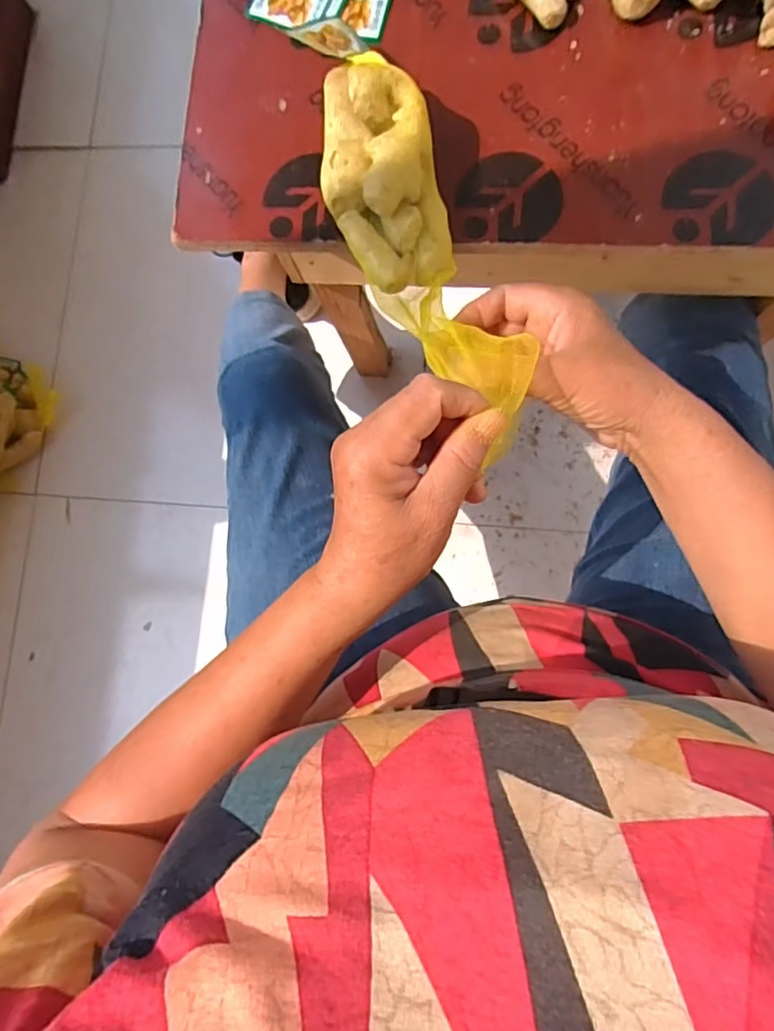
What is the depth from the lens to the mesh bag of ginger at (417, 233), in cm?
35.7
